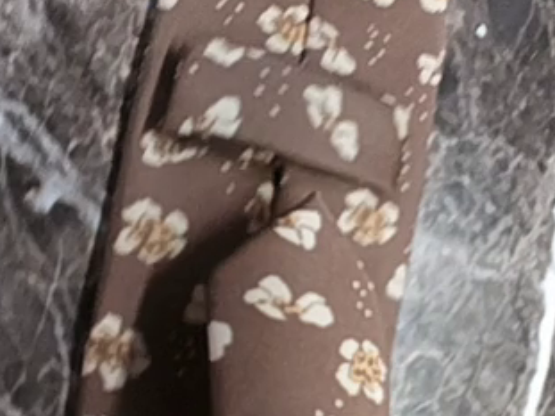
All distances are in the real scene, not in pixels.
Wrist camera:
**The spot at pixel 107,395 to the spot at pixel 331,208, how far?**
About 4.9cm

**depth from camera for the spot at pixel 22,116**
About 9.6cm

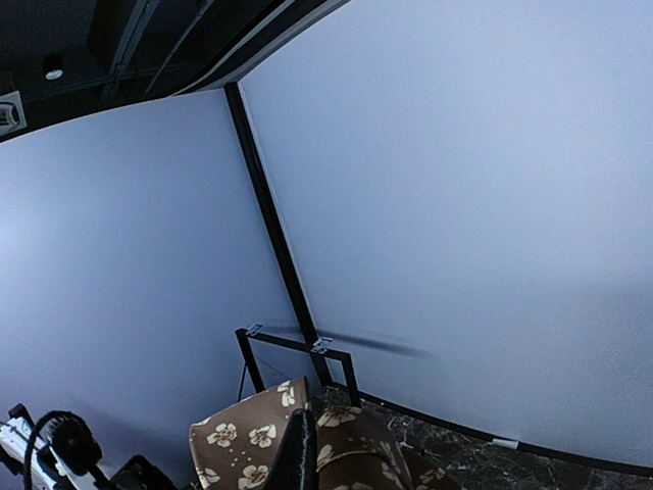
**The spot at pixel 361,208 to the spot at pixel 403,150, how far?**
About 16.8cm

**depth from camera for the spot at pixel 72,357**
About 61.5cm

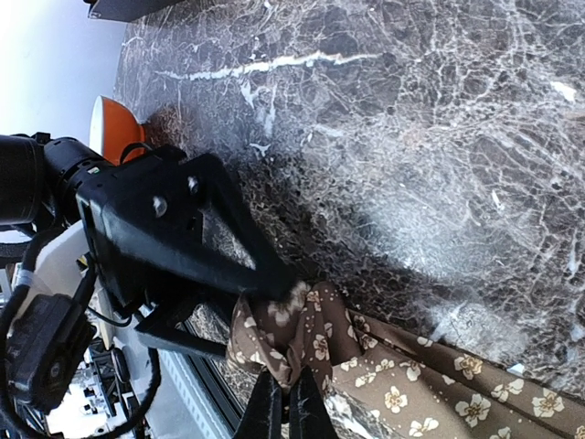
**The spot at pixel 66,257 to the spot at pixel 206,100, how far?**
About 14.3cm

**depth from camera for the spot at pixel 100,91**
About 51.3cm

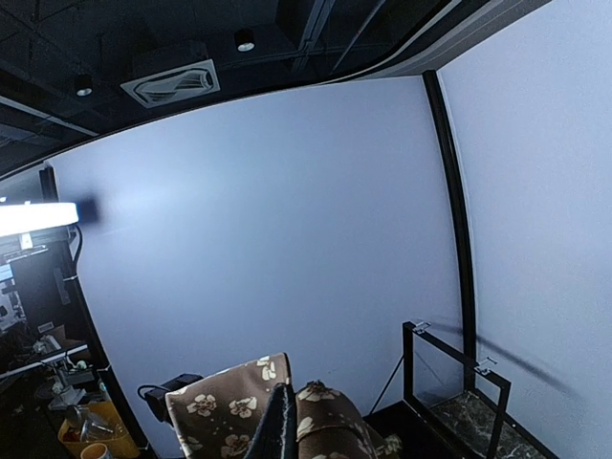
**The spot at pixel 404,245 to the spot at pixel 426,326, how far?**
About 21.2cm

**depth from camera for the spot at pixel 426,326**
About 71.3cm

